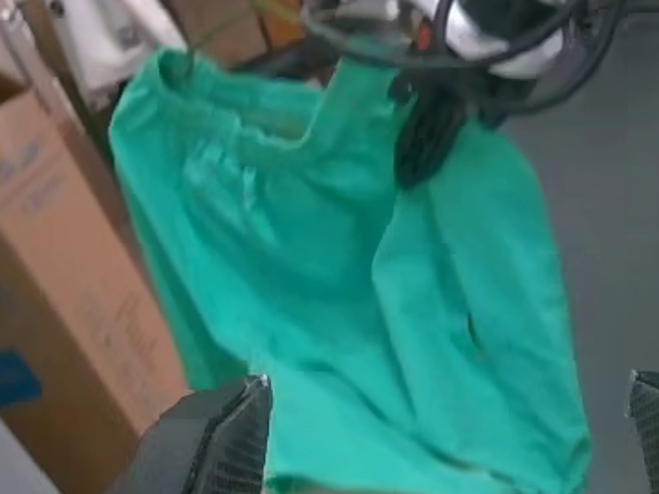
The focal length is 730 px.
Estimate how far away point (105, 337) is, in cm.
116.4
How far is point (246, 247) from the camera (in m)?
0.421
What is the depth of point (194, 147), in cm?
39.6
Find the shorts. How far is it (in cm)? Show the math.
Location: (356, 311)
Endpoints: (179, 353), (559, 258)
Size in pixels = √((559 − 179)² + (353 − 258)²) = 392 px
True size ≈ 23.3 cm
Distance = focal length × true size ÷ size in pixels = 730 × 23.3 ÷ 392 = 43.4 cm
